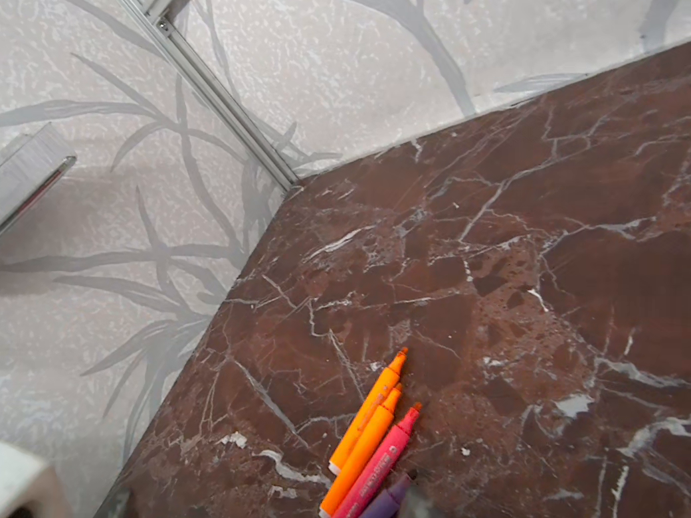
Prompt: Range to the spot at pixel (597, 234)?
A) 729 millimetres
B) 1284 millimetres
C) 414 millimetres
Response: C

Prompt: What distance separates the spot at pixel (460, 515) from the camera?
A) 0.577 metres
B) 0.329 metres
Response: B

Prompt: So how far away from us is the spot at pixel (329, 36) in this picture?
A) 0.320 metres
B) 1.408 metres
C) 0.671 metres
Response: C

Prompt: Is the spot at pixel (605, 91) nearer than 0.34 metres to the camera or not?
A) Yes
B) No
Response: B

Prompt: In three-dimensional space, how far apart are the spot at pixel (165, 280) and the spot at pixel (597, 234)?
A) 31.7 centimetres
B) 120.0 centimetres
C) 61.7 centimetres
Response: C

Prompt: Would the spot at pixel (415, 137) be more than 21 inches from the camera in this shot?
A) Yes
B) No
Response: A

